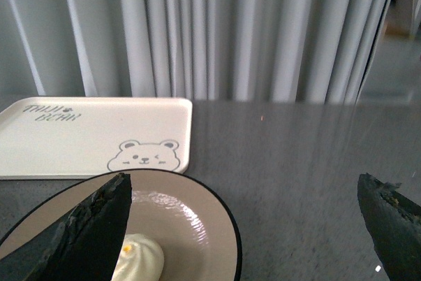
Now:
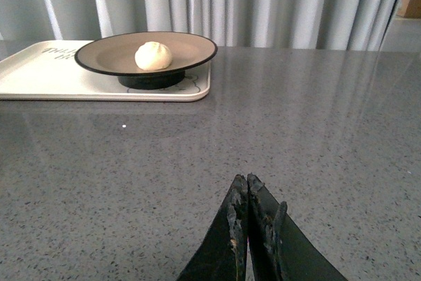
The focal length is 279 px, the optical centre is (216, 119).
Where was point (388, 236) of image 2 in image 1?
out of view
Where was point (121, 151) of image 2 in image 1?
hidden
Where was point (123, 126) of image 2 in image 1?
hidden
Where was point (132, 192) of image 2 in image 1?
out of view
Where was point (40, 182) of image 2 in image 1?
out of view
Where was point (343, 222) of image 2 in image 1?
out of view
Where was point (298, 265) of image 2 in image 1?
on the gripper
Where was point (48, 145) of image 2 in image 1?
hidden
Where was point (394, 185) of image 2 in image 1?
hidden
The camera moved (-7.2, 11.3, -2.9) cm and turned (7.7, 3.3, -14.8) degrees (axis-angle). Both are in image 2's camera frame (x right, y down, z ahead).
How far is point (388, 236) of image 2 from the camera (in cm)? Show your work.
Match in image 1: out of view, so can't triangulate
Estimated depth ≈ 21.9 cm
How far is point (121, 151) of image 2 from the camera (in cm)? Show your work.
Match in image 1: hidden, so can't triangulate
Estimated depth ≈ 30.7 cm
